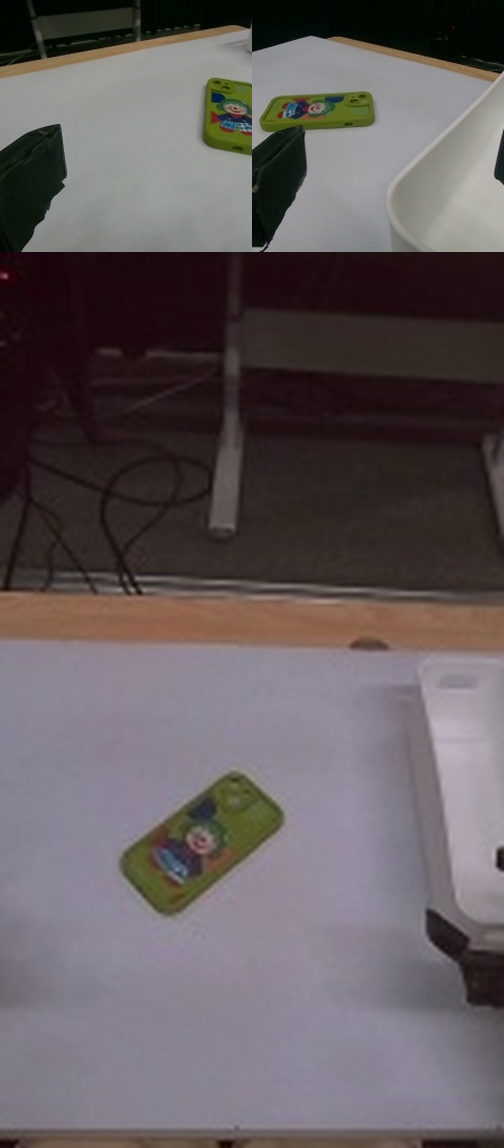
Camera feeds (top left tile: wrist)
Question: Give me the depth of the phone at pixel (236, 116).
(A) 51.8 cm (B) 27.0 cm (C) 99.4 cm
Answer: B

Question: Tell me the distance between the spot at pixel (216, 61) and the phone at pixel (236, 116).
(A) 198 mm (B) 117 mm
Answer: A

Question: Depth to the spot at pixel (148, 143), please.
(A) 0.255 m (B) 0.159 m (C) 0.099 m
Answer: A

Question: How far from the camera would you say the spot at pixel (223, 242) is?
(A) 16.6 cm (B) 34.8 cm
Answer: A

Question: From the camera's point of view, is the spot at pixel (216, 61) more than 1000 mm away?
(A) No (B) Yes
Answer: A

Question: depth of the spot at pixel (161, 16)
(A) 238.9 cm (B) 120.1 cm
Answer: A

